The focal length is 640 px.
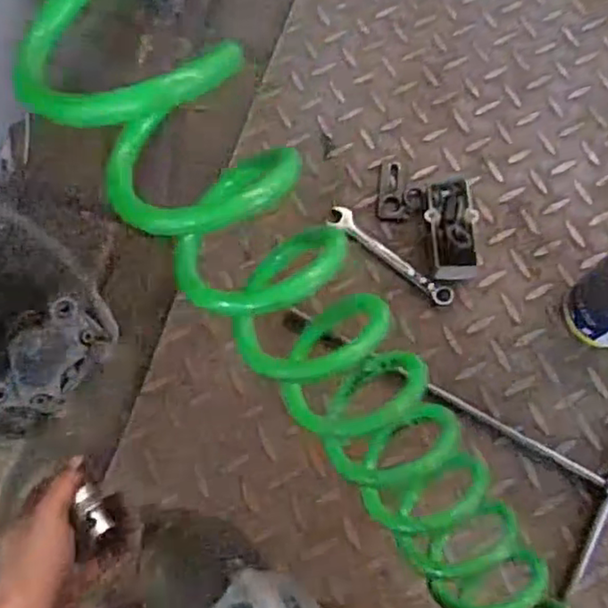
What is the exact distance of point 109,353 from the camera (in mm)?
547

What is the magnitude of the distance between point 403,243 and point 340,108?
0.158 meters

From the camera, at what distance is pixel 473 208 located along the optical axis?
1.914 feet

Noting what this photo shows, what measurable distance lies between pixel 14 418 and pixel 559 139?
573mm

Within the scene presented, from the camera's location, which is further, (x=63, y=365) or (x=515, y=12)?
(x=515, y=12)

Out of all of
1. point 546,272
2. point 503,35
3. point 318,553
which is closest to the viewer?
point 318,553

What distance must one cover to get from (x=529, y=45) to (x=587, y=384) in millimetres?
350

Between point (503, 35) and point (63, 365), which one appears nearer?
point (63, 365)

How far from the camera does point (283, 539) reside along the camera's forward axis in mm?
518

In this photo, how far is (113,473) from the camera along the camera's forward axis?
0.539m

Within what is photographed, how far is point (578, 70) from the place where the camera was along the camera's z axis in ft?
2.082

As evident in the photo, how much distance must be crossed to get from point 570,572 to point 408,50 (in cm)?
51.0

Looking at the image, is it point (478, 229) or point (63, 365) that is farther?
point (478, 229)

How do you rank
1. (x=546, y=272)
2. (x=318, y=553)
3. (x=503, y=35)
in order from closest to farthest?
(x=318, y=553) → (x=546, y=272) → (x=503, y=35)

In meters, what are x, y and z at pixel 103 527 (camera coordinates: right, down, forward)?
(-0.136, 0.151, 0.440)

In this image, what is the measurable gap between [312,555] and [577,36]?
0.570 m

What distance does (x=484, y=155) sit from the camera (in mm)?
614

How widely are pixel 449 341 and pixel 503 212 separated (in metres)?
0.137

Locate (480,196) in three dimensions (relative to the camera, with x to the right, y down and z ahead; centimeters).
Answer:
(16.7, -10.1, 60.0)

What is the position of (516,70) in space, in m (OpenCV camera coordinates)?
(0.217, -0.239, 0.644)

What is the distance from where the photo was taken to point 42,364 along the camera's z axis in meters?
0.525

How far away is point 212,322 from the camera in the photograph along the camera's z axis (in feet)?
1.855

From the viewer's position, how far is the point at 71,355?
535mm
